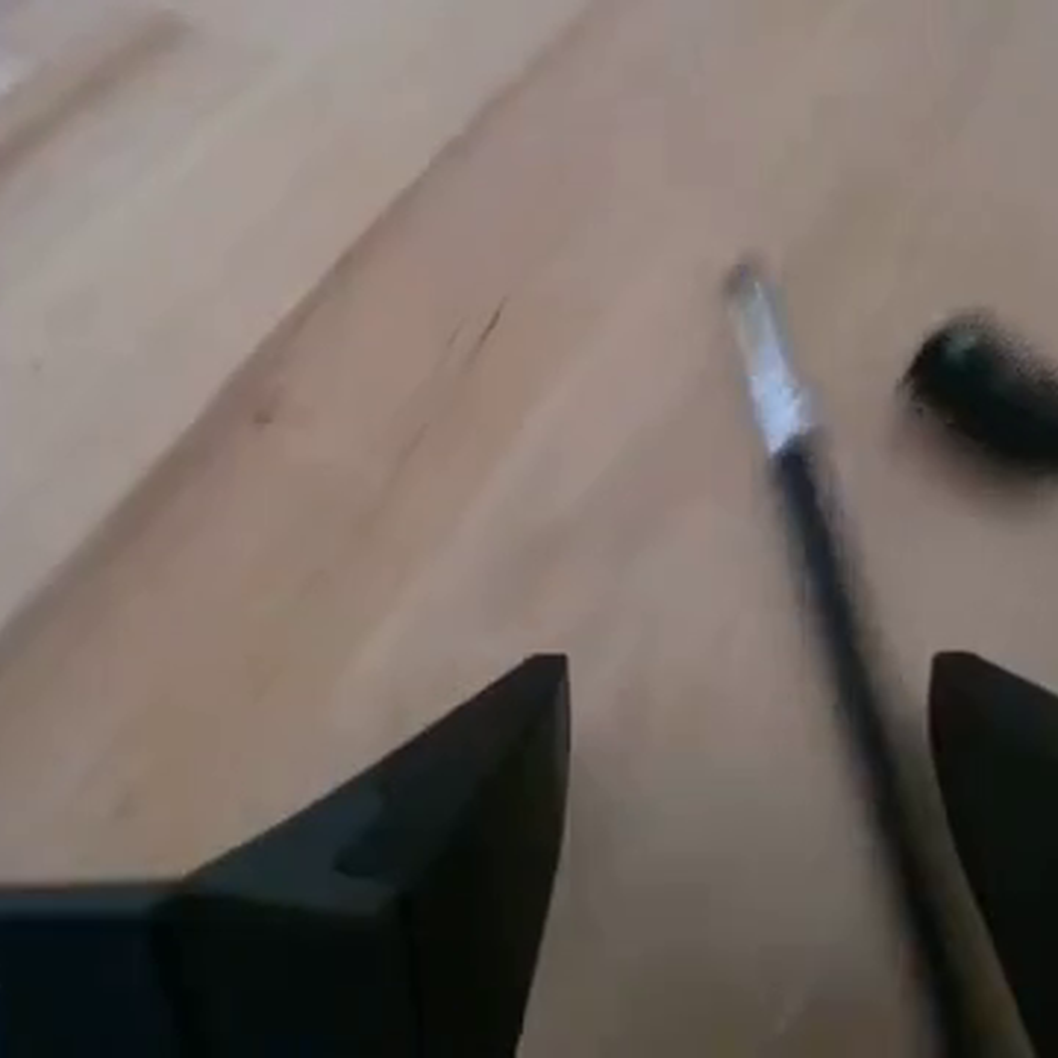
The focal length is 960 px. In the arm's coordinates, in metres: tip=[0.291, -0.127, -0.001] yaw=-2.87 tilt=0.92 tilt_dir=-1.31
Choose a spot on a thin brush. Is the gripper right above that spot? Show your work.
Thin brush: pixel (836, 601)
Where the gripper would land: (750, 750)
Error right in the picture ≈ 0.013 m
Error up in the picture ≈ 0.020 m
Picture right, in the arm's axes = (cos(yaw), sin(yaw)) = (cos(-2.87), sin(-2.87)) = (-0.963, -0.268)
Picture up, in the arm's axes = (-sin(yaw), cos(yaw)) = (0.268, -0.963)
Move = error right × picture right + error up × picture up = 0.013 × (-0.963, -0.268) + 0.020 × (0.268, -0.963) = (-0.007, -0.023) m
New position = tip + move = (0.291, -0.127) + (-0.007, -0.023) = (0.284, -0.150) m
Length of the move = √((-0.007)² + (-0.023)²) = 0.024 m
Lined up (within 0.02 m)? 0.024 ≥ 0.02, so no
